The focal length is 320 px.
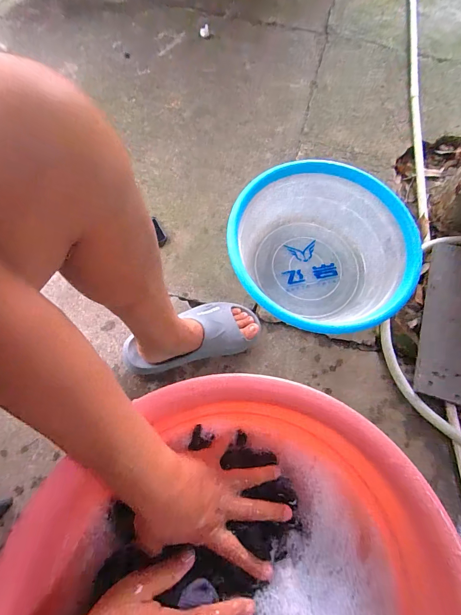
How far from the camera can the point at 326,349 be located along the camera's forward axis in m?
0.723

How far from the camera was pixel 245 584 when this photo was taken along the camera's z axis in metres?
0.358

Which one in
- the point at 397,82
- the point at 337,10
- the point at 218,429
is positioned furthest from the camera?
the point at 337,10

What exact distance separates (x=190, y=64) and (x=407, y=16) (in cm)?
80.8

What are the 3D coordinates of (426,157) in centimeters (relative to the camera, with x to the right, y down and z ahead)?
(58.0, -44.2, 94.2)

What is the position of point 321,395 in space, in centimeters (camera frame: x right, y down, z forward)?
(10.4, 10.1, 36.4)

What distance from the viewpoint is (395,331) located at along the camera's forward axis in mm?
735

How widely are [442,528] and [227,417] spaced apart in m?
0.251

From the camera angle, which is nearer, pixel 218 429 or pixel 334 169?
pixel 218 429

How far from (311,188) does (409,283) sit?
0.310m

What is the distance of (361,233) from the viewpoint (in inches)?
31.25

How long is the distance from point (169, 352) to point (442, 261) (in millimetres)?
669

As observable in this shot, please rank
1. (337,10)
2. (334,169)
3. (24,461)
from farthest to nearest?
(337,10)
(334,169)
(24,461)

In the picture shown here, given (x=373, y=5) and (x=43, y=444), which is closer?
(x=43, y=444)

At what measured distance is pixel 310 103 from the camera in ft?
3.243

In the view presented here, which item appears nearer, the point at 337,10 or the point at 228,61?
the point at 228,61

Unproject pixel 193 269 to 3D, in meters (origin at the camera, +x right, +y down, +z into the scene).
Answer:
(-0.088, -0.091, 0.762)

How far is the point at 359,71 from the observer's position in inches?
40.11

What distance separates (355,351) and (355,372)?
0.158ft

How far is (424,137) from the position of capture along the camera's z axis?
37.71 inches

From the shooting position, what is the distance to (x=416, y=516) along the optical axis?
1.118ft

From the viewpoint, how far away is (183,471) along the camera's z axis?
1.069ft

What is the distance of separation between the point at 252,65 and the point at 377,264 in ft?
2.556
